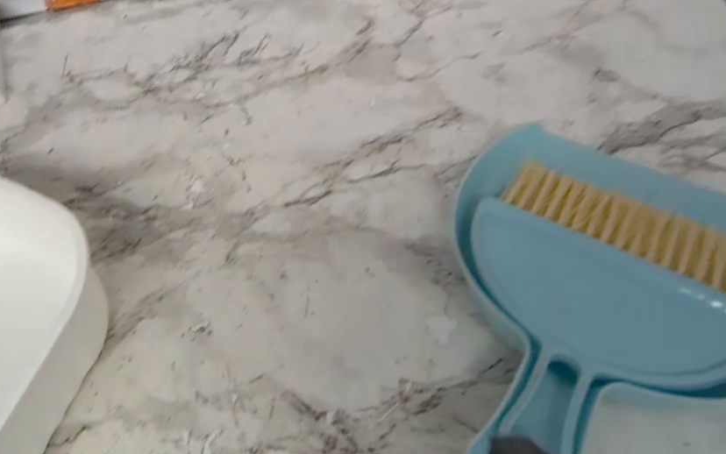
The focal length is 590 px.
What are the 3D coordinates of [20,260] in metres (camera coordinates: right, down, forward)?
(-0.213, 0.023, 0.334)

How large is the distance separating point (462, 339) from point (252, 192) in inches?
5.46

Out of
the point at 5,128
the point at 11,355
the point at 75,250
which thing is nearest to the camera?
the point at 75,250

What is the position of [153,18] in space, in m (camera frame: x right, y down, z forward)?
(-0.173, -0.162, 0.455)

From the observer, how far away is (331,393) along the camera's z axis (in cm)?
30.9

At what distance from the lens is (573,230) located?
33.3 cm

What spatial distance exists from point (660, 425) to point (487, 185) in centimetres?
12.1

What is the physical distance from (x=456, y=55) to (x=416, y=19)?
0.04 metres

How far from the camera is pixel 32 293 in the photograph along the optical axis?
1.075ft

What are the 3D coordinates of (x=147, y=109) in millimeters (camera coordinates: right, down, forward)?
(-156, -80, 404)

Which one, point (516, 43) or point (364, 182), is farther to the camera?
point (516, 43)

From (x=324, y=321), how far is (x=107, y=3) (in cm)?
34.2

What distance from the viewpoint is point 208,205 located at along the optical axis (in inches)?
14.25

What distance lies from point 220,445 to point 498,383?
0.436 feet

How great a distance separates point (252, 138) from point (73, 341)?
0.17 m

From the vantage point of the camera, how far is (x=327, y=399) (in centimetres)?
30.7

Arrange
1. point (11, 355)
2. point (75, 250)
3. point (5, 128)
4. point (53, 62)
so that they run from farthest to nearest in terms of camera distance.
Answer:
1. point (53, 62)
2. point (5, 128)
3. point (11, 355)
4. point (75, 250)

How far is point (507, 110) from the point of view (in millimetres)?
392

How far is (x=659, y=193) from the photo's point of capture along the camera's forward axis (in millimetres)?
354

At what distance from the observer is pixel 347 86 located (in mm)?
407

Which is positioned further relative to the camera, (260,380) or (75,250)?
(260,380)

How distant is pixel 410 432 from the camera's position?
0.30m

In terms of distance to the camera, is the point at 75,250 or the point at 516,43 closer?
the point at 75,250
